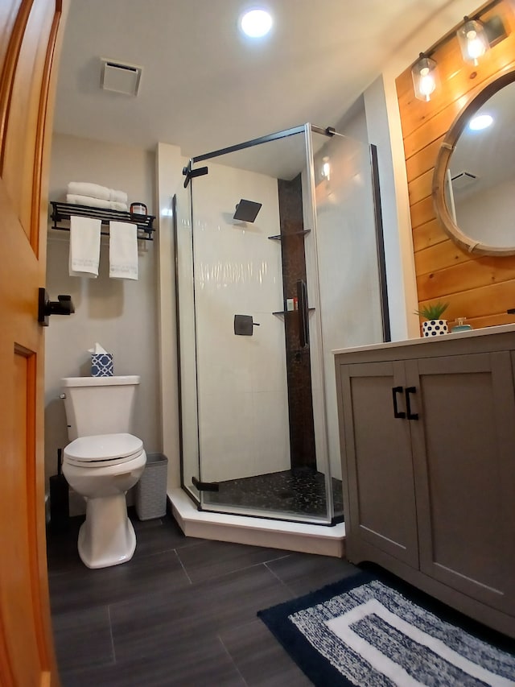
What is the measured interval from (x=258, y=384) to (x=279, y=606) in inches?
56.6

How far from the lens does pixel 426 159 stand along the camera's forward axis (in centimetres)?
172

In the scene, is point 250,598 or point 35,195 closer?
point 35,195

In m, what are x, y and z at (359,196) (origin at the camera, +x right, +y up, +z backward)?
(0.63, 0.90, -2.09)

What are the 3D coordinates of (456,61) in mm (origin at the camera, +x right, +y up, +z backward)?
(927, 1311, -1577)

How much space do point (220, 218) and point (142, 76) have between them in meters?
0.89

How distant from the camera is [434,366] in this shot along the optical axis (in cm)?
113

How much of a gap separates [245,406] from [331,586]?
1.28 m

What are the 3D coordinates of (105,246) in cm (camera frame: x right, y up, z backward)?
(-104, 67, -233)

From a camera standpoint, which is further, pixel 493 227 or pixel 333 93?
pixel 333 93

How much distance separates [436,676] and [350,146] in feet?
7.88

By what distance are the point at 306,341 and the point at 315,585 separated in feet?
4.32

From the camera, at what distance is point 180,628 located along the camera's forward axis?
3.59ft

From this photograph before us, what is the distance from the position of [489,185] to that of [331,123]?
1.30 metres

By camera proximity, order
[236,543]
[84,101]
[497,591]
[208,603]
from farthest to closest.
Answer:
[84,101] → [236,543] → [208,603] → [497,591]

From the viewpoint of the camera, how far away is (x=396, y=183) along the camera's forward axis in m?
1.83

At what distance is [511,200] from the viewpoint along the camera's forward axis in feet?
4.47

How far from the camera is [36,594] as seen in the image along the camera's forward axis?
22.6 inches

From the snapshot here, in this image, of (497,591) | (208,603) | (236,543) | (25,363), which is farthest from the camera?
(236,543)

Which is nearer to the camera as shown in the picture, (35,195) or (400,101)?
(35,195)

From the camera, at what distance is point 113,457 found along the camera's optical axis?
1.48m

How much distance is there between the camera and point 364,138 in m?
2.14

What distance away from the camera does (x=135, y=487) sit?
2096 millimetres
